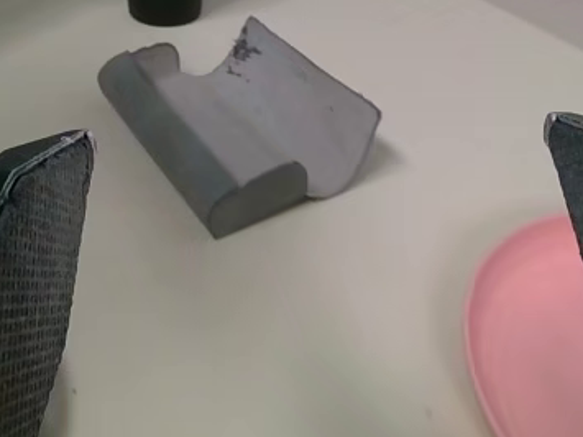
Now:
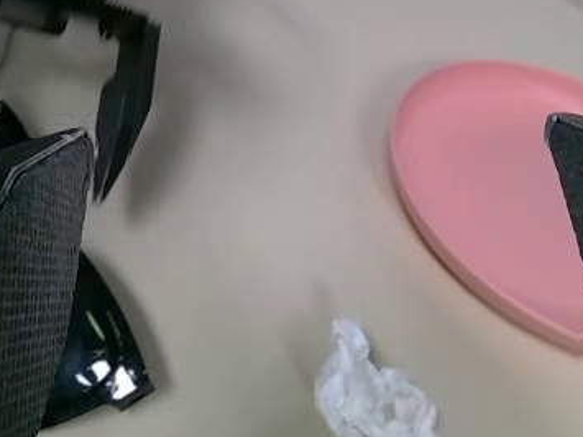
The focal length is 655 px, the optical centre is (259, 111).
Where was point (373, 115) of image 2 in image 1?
[447, 286]
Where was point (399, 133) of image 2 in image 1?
[478, 314]
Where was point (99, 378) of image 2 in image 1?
out of view
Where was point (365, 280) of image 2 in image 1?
out of view
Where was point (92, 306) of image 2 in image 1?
out of view
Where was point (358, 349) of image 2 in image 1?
out of view
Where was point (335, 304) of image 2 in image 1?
out of view
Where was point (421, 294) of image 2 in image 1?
out of view
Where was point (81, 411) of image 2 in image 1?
out of view
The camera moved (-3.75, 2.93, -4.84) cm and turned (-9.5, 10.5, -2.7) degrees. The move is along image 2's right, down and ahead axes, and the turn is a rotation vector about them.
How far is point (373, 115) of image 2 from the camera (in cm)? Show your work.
Match in image 1: (447, 286)
Lens distortion: small
Without the rotation = (447, 286) rotated by (9.5, -10.5, 2.7) degrees = (313, 175)
Disparity in x = 313 - 373 = -60 px
Pixels from centre = 313 - 259 = 54 px
Depth = (focal length × move right - pixels from centre × move ahead) / disparity = (655 × (-3.75) - 54 × (-4.84)) / (-60) = (-2456.25 - (-261.36)) / (-60) = -2194.89 / (-60) = 36.6 cm
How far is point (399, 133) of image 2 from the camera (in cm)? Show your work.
Match in image 1: (478, 314)
Lens distortion: small
Without the rotation = (478, 314) rotated by (9.5, -10.5, 2.7) degrees = (339, 200)
Disparity in y = 200 - 133 = 67 px
Pixels from centre = 200 - 111 = 89 px
Depth = (focal length × move down - pixels from centre × move ahead) / disparity = (655 × 2.93 - 89 × (-4.84)) / 67 = (1919.15 - (-430.76)) / 67 = 2349.91 / 67 = 35.1 cm
